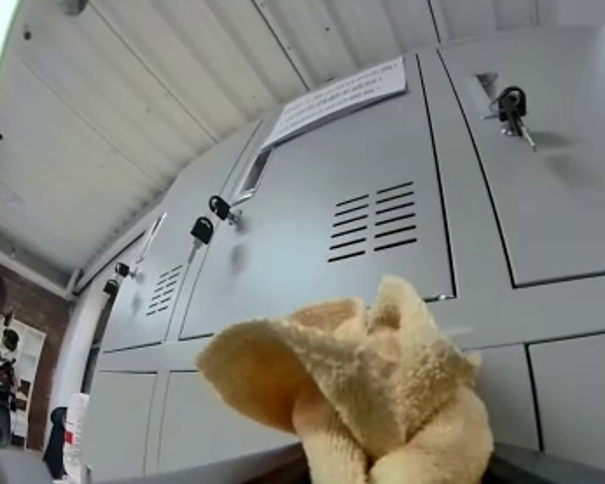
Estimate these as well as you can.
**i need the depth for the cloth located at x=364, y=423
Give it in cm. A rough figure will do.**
6 centimetres.

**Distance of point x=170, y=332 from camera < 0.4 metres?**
Yes.

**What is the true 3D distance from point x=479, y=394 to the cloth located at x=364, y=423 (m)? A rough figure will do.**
0.07 metres.

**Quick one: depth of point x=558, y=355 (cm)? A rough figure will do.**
7 centimetres.

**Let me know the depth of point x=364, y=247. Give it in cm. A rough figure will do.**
18 centimetres.

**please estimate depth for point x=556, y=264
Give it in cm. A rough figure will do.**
9 centimetres.

